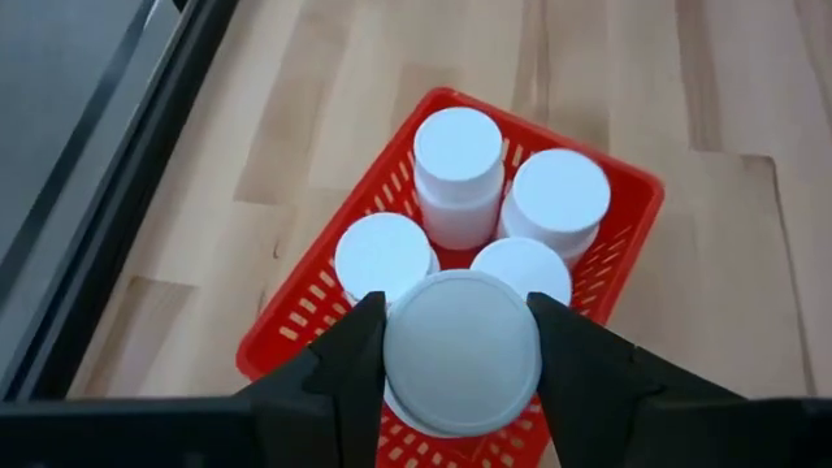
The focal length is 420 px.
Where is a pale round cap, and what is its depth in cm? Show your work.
Location: (382, 251)
Endpoints: (342, 287), (419, 226)
Apparent size = sqrt((419 - 342)^2 + (287 - 226)^2) = 98 px
True size ≈ 3.5 cm
Depth = focal length * true size / apparent size = 420 * 3.5 / 98 = 15.0 cm
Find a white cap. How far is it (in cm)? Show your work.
Location: (460, 336)
Endpoints: (462, 271), (462, 434)
Apparent size = 434 - 271 = 163 px
True size ≈ 3.5 cm
Depth = focal length * true size / apparent size = 420 * 3.5 / 163 = 9.0 cm
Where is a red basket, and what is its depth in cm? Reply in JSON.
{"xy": [307, 306], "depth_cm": 18.1}
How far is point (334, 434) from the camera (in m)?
0.062
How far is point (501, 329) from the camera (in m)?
0.092
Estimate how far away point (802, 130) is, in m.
0.236
